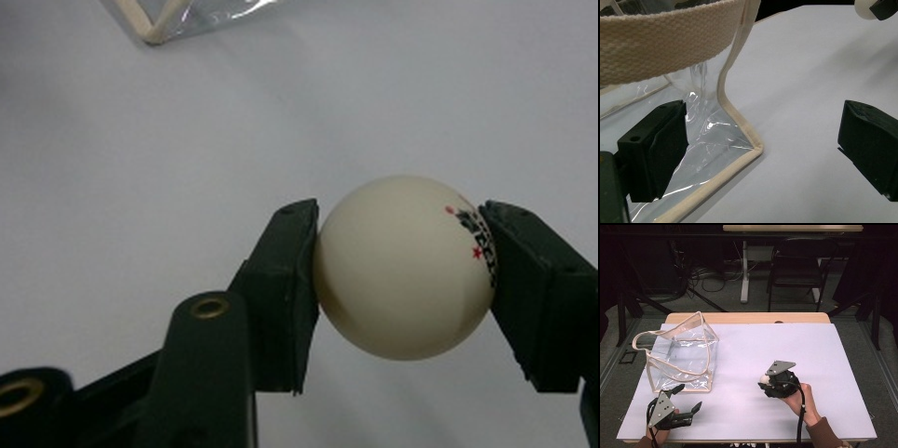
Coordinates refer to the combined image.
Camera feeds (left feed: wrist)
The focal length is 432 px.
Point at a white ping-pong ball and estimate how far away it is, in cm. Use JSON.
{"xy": [402, 268], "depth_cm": 7.3}
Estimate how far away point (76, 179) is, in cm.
19.3
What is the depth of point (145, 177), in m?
0.198
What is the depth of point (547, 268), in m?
0.070
